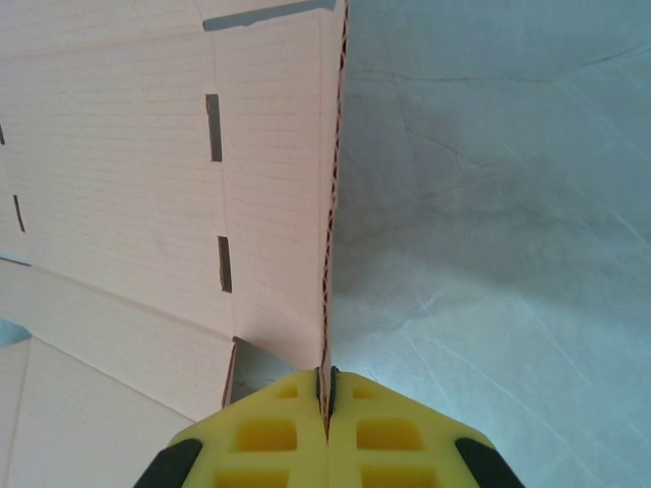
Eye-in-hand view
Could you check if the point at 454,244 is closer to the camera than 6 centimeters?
no

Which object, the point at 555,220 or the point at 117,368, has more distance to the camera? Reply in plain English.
I think the point at 117,368.

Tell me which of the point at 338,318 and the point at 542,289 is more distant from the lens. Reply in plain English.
The point at 338,318 is farther.

